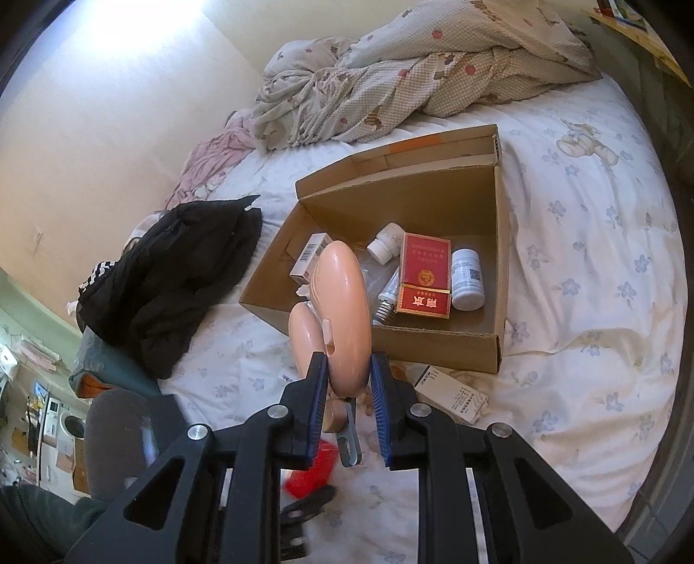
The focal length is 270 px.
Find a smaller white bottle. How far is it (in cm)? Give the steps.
Pixel: (385, 243)
Edges: (374, 258), (403, 229)
Apparent span = √((403 − 374)² + (258 − 229)²) = 41 px
Actual span ≈ 5.3 cm
Depth = focal length × actual span / apparent span = 270 × 5.3 / 41 = 34.9 cm
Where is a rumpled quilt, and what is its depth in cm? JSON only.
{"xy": [412, 70], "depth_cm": 41.1}
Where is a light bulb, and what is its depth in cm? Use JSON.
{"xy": [387, 299], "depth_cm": 29.2}
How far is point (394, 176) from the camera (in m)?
0.290
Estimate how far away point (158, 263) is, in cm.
48.9
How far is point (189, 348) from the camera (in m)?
0.544
